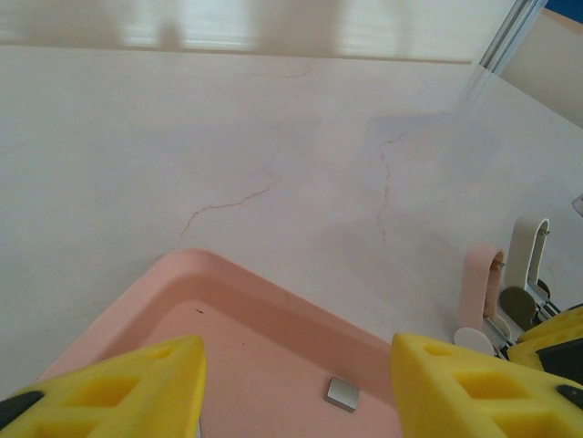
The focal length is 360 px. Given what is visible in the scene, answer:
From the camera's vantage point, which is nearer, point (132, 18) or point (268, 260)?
point (268, 260)

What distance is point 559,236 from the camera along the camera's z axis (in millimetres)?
369

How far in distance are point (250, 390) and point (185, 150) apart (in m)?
0.219

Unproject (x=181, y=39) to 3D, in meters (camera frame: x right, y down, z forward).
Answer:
(-0.148, -0.240, 0.478)

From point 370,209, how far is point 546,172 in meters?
0.303

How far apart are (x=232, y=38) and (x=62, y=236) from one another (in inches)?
15.31

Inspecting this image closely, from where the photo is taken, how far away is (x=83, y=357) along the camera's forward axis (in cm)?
15.2

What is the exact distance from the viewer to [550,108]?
2.341ft

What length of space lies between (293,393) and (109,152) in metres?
0.242

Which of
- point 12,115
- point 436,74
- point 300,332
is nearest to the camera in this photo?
point 300,332

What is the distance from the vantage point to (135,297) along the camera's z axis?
176mm

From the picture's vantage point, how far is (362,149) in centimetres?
40.1

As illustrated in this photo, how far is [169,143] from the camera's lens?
0.330m

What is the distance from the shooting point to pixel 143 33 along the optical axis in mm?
451

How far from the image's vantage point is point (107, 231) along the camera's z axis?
0.804ft

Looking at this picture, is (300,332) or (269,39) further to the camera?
(269,39)

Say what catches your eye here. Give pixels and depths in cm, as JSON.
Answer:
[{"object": "tray", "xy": [229, 278], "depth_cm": 20.2}]

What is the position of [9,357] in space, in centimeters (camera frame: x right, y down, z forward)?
(-14.2, 7.0, 17.8)
